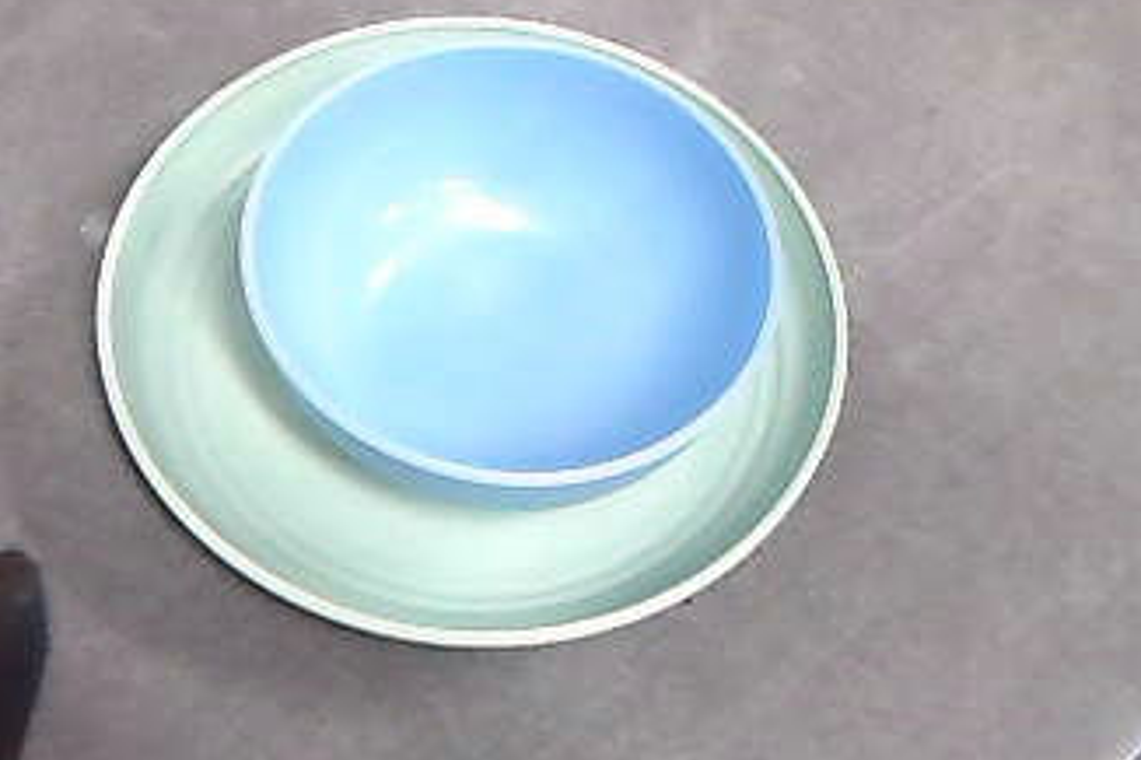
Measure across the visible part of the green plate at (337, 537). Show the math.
Physical size: about 20.2 cm
Edges: (99, 332), (845, 332)
Size in pixels = 845 - 99 = 746 px
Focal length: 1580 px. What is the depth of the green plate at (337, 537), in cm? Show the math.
Depth = focal length * physical size / size in pixels = 1580 * 20.2 / 746 = 42.8 cm
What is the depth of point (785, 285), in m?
0.46
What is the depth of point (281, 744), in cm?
37.4
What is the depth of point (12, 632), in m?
0.12
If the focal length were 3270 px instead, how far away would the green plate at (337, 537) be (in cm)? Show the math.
Depth = focal length * physical size / size in pixels = 3270 * 20.2 / 746 = 88.5 cm
